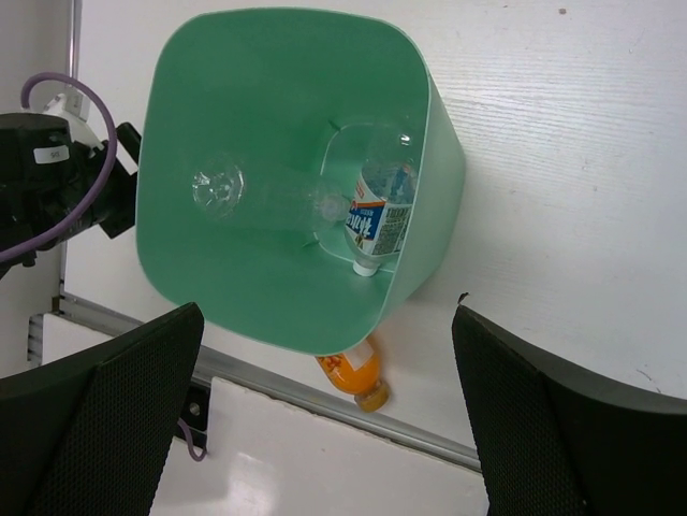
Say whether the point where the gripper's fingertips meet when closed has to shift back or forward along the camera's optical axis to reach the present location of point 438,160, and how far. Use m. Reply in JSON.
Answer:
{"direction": "forward", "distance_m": 0.122}

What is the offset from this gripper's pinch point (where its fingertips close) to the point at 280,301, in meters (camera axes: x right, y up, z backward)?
(-0.046, -0.014, -0.201)

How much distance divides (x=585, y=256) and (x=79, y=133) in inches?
20.08

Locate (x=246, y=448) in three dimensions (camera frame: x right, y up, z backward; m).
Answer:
(-0.144, -0.272, -0.618)

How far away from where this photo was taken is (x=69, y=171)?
37.8cm

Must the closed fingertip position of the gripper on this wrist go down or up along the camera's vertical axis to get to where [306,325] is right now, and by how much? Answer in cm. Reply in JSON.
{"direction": "down", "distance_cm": 2.8}

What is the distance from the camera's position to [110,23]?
648 mm

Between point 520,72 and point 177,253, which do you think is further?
point 520,72

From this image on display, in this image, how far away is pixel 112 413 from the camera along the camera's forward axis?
0.093 m

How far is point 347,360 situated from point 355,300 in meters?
0.106

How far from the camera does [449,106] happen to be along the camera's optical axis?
465 mm

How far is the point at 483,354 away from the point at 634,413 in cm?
6.0

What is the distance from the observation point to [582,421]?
6.7 centimetres

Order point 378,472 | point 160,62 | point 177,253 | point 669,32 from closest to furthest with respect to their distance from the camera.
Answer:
point 160,62 < point 177,253 < point 669,32 < point 378,472

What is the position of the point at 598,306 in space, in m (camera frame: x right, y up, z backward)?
(0.260, -0.043, -0.426)

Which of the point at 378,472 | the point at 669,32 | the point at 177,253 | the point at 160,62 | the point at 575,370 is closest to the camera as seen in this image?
the point at 575,370

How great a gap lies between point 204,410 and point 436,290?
0.396m

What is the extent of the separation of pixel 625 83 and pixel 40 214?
0.555 metres

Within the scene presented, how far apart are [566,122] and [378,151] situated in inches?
7.85

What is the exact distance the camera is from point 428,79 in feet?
0.724

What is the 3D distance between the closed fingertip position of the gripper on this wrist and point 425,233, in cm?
16.1

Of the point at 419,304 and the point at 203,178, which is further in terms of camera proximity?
the point at 419,304

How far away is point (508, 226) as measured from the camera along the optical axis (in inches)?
17.85

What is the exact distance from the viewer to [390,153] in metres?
0.381

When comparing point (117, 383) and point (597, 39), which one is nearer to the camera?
point (117, 383)

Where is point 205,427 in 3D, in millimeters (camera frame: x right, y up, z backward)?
(-210, -247, -635)

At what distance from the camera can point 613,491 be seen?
0.063m
